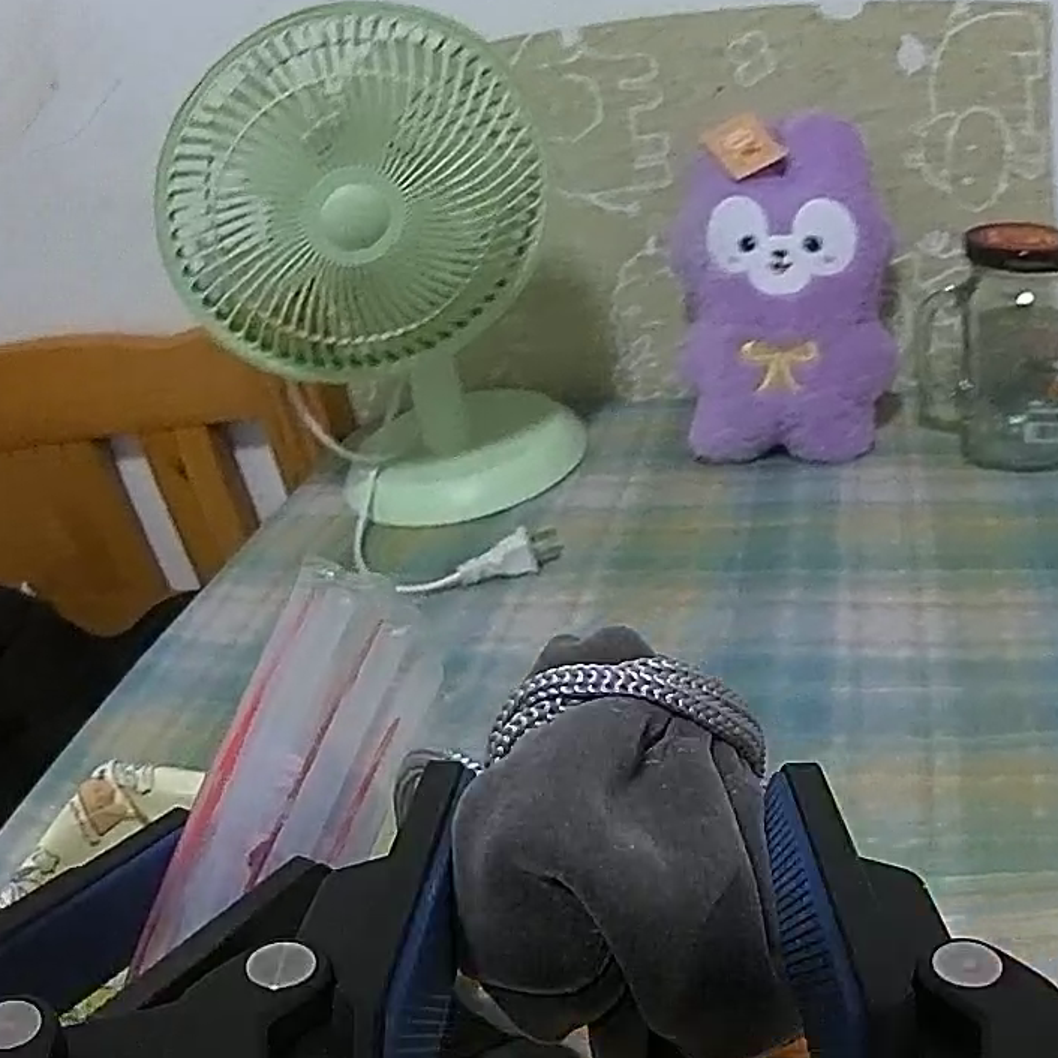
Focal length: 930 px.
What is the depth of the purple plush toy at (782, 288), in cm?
57.5
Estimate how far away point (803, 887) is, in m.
0.09
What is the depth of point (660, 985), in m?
0.09
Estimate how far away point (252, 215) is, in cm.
43.1
